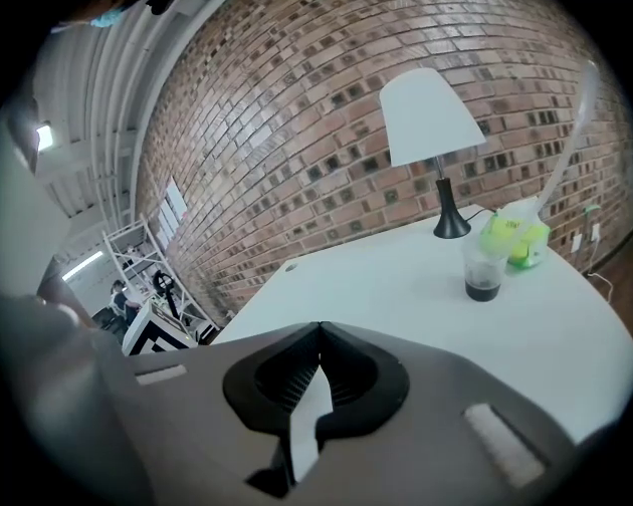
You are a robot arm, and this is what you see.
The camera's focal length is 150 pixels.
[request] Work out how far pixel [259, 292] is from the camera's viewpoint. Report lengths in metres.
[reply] 0.544 m
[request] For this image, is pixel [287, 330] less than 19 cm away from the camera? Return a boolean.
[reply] true
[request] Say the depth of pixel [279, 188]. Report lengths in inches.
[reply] 22.6 in
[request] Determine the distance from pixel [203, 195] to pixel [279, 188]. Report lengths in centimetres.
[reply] 56.2 cm
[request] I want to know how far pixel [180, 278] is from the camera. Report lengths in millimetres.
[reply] 1671 mm
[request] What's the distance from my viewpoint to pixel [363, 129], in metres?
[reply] 0.375 m
